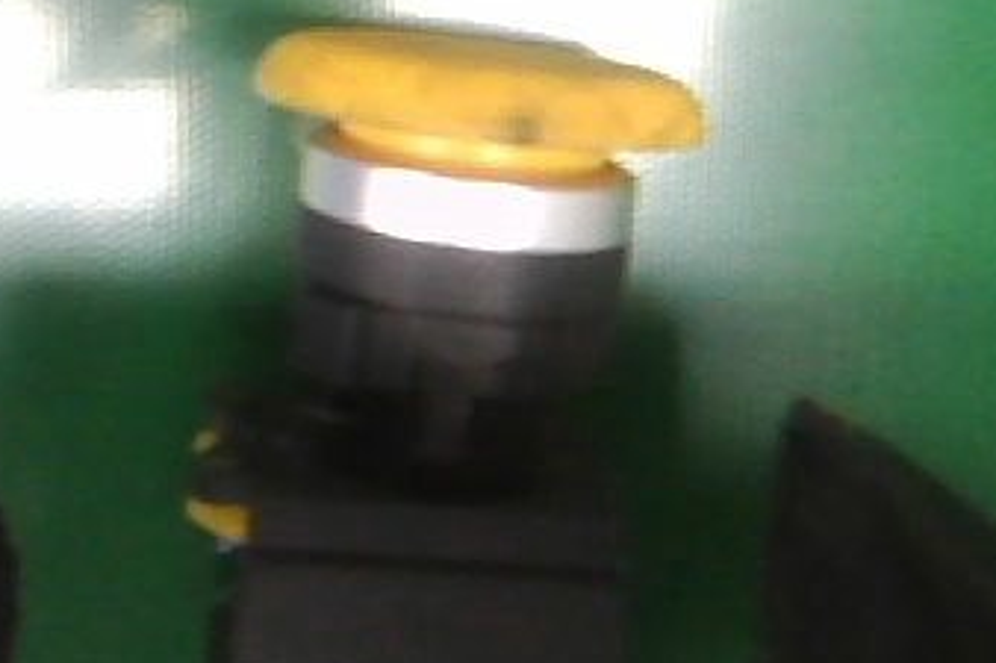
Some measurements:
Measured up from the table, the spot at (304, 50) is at 2 cm.
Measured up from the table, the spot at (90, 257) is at 0 cm.
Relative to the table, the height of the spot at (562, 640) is 4 cm.
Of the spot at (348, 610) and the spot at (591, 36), the spot at (348, 610) is higher.
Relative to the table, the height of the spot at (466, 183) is 3 cm.
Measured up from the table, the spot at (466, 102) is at 3 cm.
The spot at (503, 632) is 4 cm above the table.
